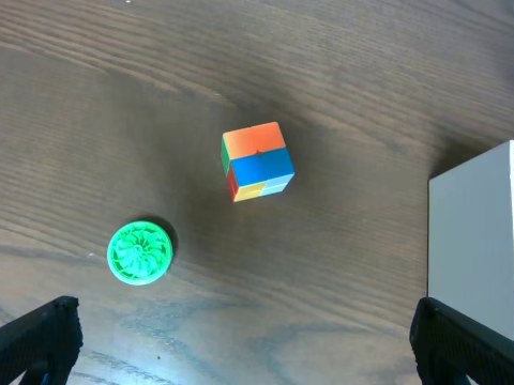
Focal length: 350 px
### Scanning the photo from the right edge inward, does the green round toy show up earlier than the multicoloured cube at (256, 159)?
No

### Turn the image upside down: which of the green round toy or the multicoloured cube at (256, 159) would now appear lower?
The multicoloured cube

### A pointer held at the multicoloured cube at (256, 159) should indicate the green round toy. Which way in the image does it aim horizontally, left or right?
Left

